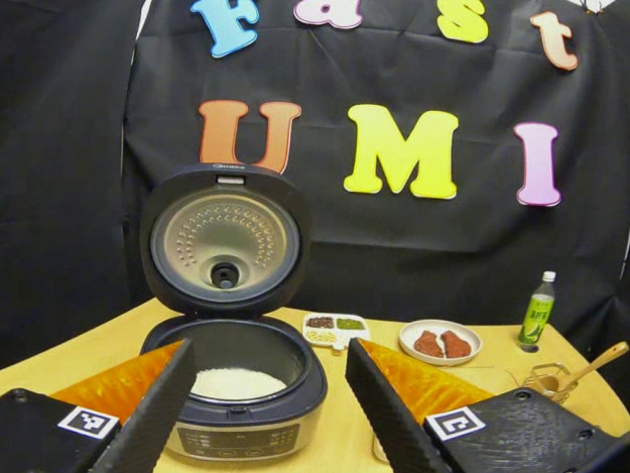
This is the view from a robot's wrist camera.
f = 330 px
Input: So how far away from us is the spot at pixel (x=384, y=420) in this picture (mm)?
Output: 101mm
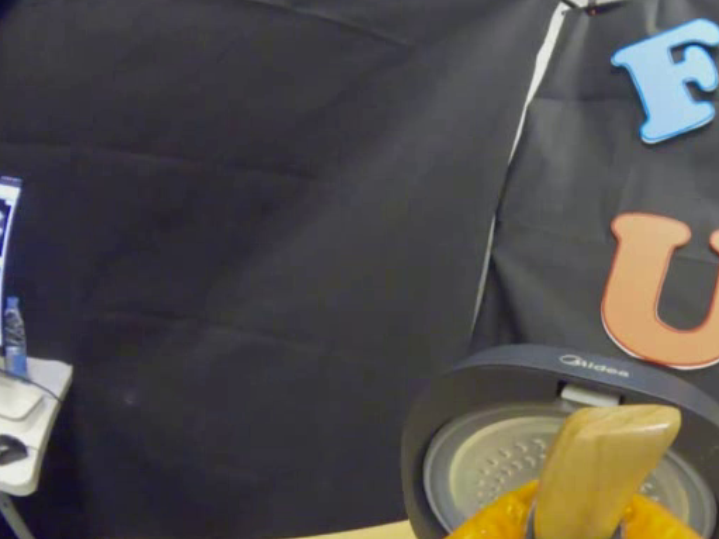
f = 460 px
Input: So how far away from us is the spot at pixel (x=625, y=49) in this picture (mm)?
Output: 845mm
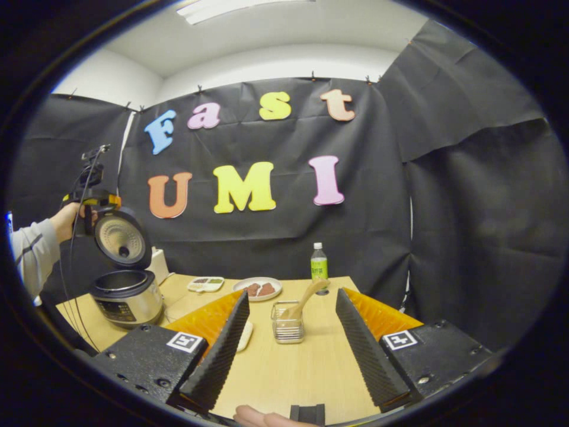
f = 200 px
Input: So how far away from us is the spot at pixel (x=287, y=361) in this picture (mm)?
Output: 307mm
